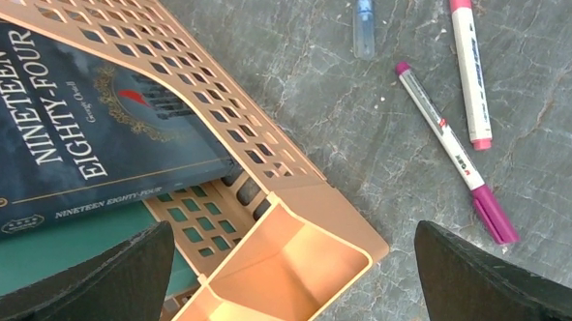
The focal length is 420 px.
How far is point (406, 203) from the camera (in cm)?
30.3
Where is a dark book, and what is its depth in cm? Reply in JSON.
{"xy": [48, 138], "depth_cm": 24.1}
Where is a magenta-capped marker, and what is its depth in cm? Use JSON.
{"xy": [487, 207], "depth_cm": 26.8}
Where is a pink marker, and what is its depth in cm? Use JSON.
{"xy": [478, 122], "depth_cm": 26.8}
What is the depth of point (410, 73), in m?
0.29
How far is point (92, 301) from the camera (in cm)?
9.1
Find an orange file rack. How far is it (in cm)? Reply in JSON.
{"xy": [267, 269], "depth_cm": 33.5}
